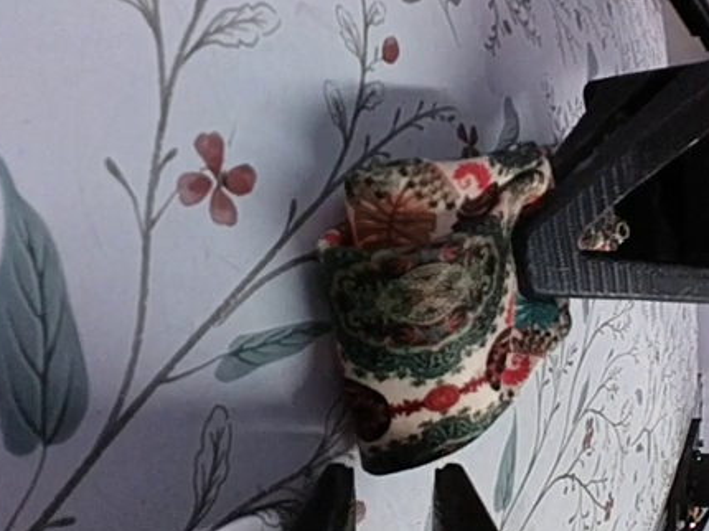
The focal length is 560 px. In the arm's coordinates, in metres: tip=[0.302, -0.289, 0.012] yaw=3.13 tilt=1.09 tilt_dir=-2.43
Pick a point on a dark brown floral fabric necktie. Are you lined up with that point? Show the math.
Dark brown floral fabric necktie: pixel (439, 337)
Spot straight below the gripper: (394, 485)
Gap right in the image ≈ -0.004 m
Gap up in the image ≈ 0.028 m
Image right, in the arm's axes = (cos(yaw), sin(yaw)) = (cos(3.13), sin(3.13)) = (-1.000, 0.012)
Image up, in the arm's axes = (-sin(yaw), cos(yaw)) = (-0.012, -1.000)
Move = gap right * image right + gap up * image up = -0.004 * (-1.000, 0.012) + 0.028 * (-0.012, -1.000) = (0.004, -0.028) m
New position = tip + move = (0.302, -0.289) + (0.004, -0.028) = (0.306, -0.317) m
Distance to move = sqrt(0.004^2 + (-0.028)^2) = 0.028 m
Lined up (within 0.02 m)? 0.028 >= 0.02, so no
